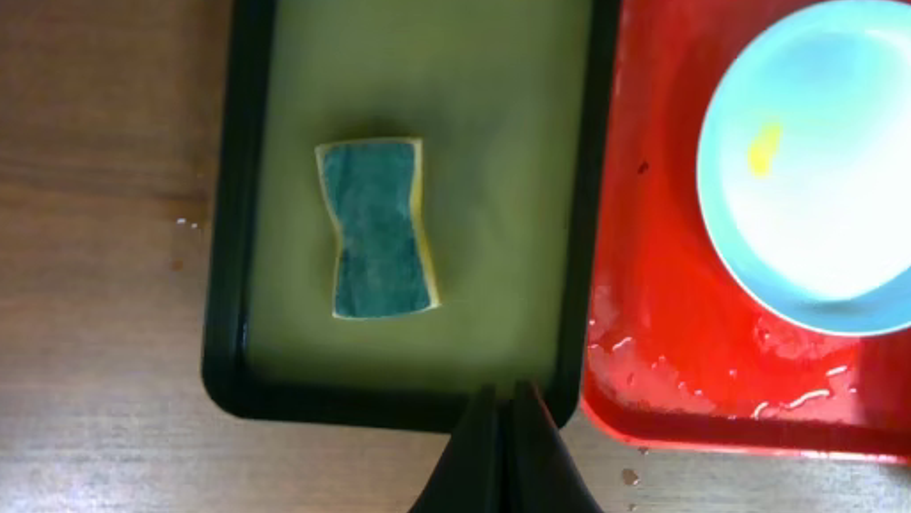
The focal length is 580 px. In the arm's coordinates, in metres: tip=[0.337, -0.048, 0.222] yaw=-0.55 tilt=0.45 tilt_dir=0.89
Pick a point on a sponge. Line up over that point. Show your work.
Sponge: at (370, 169)
Spot straight below the gripper: (483, 267)
Offset right in the image: about -0.059 m
Offset up in the image: about 0.052 m
Image right, in the arm's axes = (cos(yaw), sin(yaw)) = (cos(-0.55), sin(-0.55)) = (0.853, -0.523)
Image up, in the arm's axes = (-sin(yaw), cos(yaw)) = (0.523, 0.853)
Move = offset right * image right + offset up * image up = -0.059 * (0.853, -0.523) + 0.052 * (0.523, 0.853) = (-0.023, 0.075) m
New position = tip + move = (0.337, -0.048) + (-0.023, 0.075) = (0.314, 0.027) m
Distance to move = sqrt((-0.023)^2 + 0.075^2) = 0.078 m
Already lined up (within 0.02 m)? 0.078 >= 0.02, so no
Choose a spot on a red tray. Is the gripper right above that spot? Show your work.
Red tray: at (712, 377)
Spot straight below the gripper: (483, 267)
Offset right in the image: about 0.134 m
Offset up in the image: about -0.064 m
Image right, in the arm's axes = (cos(yaw), sin(yaw)) = (cos(-0.55), sin(-0.55)) = (0.853, -0.523)
Image up, in the arm's axes = (-sin(yaw), cos(yaw)) = (0.523, 0.853)
Move = offset right * image right + offset up * image up = 0.134 * (0.853, -0.523) + (-0.064) * (0.523, 0.853) = (0.081, -0.125) m
New position = tip + move = (0.337, -0.048) + (0.081, -0.125) = (0.418, -0.173) m
Distance to move = sqrt(0.081^2 + (-0.125)^2) = 0.149 m
Lined up (within 0.02 m)? 0.149 >= 0.02, so no
